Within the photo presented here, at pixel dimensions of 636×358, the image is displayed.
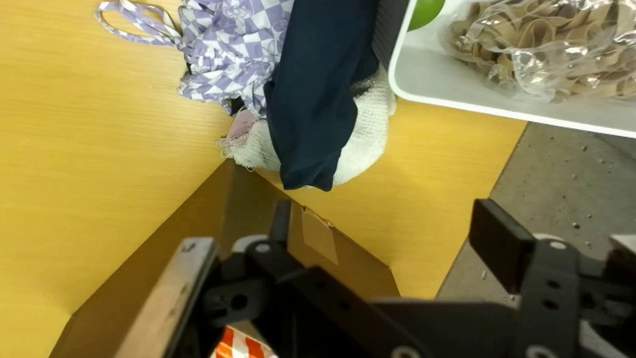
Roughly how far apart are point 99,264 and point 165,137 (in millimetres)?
267

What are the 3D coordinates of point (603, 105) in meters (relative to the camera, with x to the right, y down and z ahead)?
(0.296, -0.076, 0.385)

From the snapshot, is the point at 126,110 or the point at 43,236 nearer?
the point at 126,110

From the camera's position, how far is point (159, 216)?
55.4 centimetres

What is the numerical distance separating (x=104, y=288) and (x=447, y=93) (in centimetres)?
57.8

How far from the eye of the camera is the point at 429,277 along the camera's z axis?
66.4 centimetres

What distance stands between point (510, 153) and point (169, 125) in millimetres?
471

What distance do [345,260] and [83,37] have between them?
427 millimetres

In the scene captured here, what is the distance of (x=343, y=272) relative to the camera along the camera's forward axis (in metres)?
0.52

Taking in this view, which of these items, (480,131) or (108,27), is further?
(480,131)

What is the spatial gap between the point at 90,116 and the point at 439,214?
50.6cm

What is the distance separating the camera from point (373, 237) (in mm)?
608

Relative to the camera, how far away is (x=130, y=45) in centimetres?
42.1

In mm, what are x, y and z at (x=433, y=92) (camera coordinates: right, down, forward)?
(101, -75, 324)

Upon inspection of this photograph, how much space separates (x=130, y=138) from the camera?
1.586 ft

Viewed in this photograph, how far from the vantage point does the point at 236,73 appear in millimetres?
423

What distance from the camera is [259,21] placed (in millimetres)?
392

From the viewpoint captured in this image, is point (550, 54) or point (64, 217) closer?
point (550, 54)

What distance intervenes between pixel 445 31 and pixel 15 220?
24.83 inches

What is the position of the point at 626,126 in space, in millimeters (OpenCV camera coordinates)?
(294, -50, 355)

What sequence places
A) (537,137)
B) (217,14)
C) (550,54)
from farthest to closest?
(537,137), (217,14), (550,54)

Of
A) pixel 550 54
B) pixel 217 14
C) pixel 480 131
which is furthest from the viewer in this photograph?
pixel 480 131

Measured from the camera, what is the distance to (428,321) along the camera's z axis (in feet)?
0.28
